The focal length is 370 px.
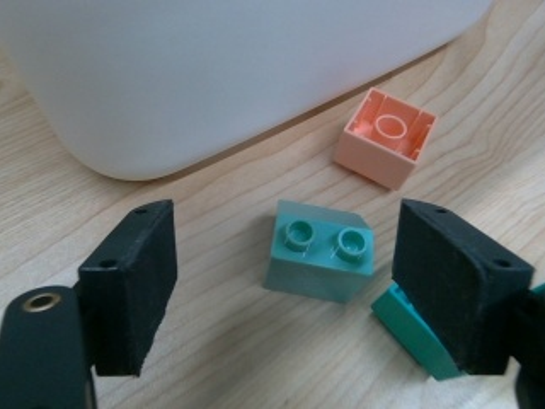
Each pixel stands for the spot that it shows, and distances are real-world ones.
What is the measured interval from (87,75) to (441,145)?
0.524 feet

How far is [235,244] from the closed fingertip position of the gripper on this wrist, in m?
0.04

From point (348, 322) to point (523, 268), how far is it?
75mm

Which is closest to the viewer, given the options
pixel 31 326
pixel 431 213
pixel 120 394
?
pixel 31 326

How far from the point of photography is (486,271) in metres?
0.07

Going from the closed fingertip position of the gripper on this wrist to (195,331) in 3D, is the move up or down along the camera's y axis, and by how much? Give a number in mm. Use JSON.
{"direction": "down", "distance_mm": 36}

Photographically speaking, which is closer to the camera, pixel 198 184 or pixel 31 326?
pixel 31 326

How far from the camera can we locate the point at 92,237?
0.456 feet

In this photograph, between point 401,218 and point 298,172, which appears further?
point 298,172

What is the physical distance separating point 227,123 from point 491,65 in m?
0.17

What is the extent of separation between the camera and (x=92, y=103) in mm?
103

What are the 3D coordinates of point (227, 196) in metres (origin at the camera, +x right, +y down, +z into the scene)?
(-0.019, -0.003, 0.156)

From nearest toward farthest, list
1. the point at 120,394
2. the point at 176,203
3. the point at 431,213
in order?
the point at 431,213, the point at 120,394, the point at 176,203

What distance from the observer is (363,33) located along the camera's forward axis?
0.15 m

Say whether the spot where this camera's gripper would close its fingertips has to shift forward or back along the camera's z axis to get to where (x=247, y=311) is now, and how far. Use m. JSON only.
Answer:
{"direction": "forward", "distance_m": 0.018}

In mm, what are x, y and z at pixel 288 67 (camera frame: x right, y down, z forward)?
(6, -51, 137)

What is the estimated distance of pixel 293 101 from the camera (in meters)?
0.16

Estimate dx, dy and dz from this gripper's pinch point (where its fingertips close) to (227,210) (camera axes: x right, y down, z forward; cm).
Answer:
(-2.2, -0.5, 3.8)

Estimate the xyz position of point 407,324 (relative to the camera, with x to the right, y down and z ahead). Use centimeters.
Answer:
(4.3, 3.8, 12.1)

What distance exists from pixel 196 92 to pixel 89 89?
0.107 ft

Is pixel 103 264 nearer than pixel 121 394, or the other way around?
pixel 103 264

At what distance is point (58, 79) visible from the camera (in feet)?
0.32

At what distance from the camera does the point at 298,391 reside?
0.396ft

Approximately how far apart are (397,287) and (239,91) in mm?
83

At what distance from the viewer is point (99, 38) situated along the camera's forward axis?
87mm

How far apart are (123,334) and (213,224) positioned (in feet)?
0.28

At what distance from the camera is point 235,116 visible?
5.53 inches
